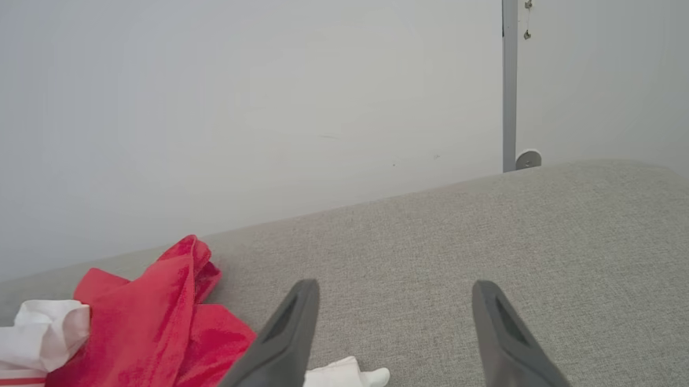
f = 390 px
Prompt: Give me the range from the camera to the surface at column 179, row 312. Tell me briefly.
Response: Somewhere near 25.9 cm.

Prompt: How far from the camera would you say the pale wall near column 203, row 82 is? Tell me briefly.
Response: Looks like 51.5 cm.

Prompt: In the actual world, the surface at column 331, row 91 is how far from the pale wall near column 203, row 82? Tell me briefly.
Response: I get 15.8 cm.

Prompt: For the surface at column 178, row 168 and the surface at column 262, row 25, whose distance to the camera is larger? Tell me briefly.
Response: Farther: the surface at column 178, row 168

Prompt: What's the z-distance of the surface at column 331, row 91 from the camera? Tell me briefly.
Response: Approximately 52.2 cm.

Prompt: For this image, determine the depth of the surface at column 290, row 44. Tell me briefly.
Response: It's about 49.7 cm away.

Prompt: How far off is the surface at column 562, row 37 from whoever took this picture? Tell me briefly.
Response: I'd estimate 50.5 cm.

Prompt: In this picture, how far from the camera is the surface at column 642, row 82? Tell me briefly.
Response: 52.7 cm, roughly.

